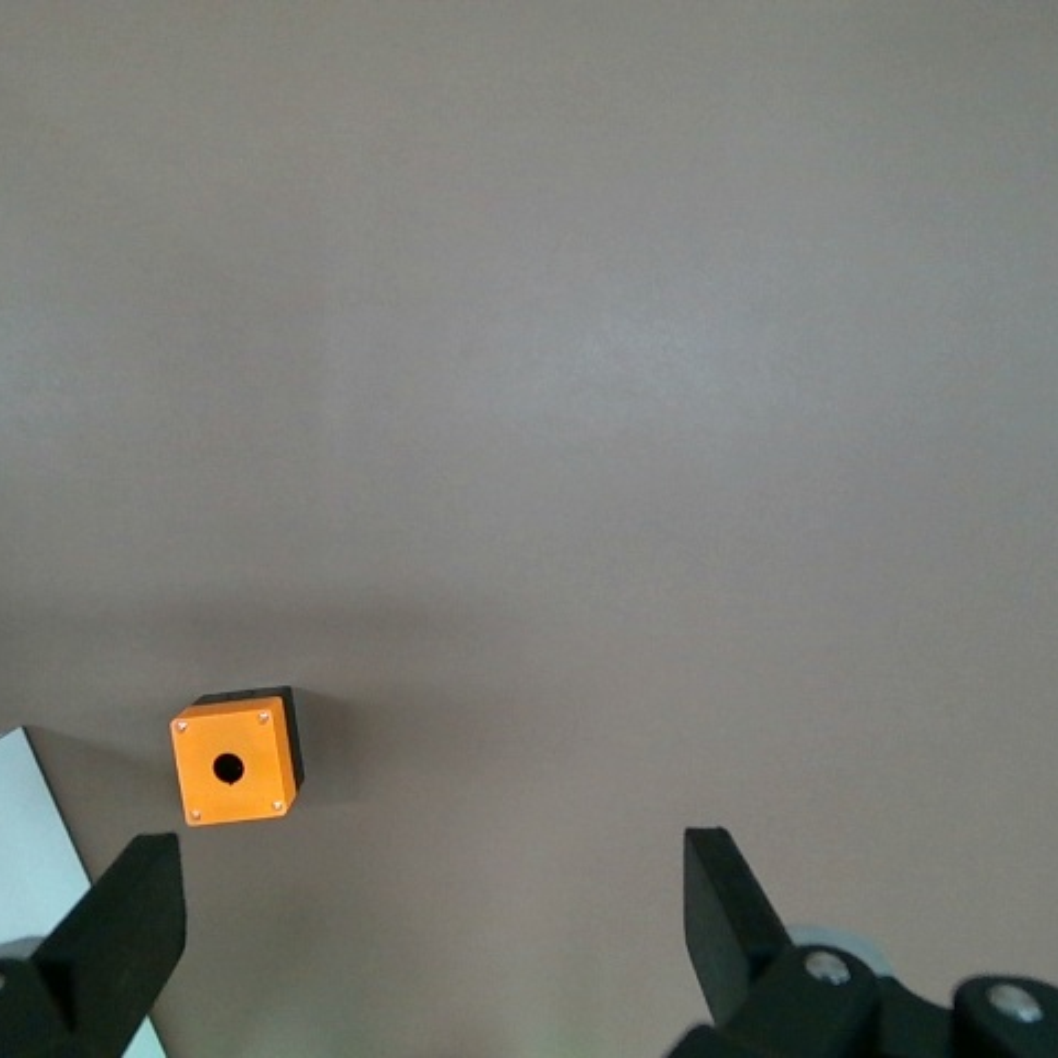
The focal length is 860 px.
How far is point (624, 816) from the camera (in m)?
0.655
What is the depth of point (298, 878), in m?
0.660
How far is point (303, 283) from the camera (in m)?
0.618
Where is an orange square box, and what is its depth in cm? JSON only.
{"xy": [236, 754], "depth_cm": 58.8}
